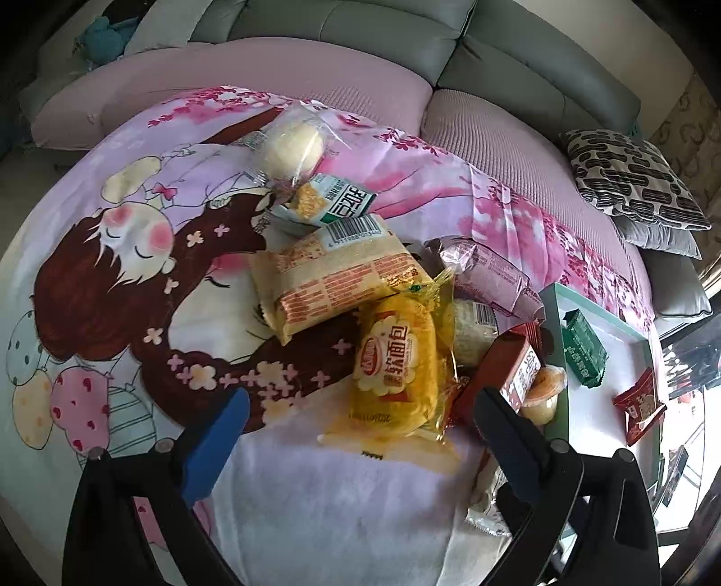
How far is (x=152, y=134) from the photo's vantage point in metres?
0.200

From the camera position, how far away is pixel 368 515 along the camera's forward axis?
5.04 inches

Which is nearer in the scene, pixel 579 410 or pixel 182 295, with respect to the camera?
pixel 182 295

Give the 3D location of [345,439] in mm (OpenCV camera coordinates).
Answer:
(-8, 73, 145)

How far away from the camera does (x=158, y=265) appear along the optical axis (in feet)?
0.510

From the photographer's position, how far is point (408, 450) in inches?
5.46

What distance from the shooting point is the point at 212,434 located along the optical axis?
0.075 meters

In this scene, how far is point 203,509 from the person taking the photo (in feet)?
0.344

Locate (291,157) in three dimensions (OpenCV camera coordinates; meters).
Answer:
(-0.052, -0.116, 0.184)

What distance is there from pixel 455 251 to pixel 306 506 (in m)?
0.179

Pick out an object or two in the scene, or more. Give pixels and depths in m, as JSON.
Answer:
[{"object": "pink packet", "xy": [487, 275], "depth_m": 0.176}, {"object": "bagged round bun", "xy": [293, 148], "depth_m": 0.182}, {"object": "yellow bread pack", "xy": [395, 365], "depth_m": 0.133}, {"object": "green-white carton", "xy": [333, 203], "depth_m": 0.189}, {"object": "orange wafer pack", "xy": [333, 279], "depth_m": 0.150}]

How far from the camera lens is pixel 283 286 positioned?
0.479 ft

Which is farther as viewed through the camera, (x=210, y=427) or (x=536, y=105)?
(x=536, y=105)

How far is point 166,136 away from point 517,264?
405mm

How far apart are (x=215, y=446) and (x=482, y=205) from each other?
32.5cm

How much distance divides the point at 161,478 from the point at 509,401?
0.574 ft

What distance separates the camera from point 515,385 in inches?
5.88

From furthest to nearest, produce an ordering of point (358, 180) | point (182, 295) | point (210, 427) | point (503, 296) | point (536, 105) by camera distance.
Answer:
point (536, 105), point (358, 180), point (503, 296), point (182, 295), point (210, 427)
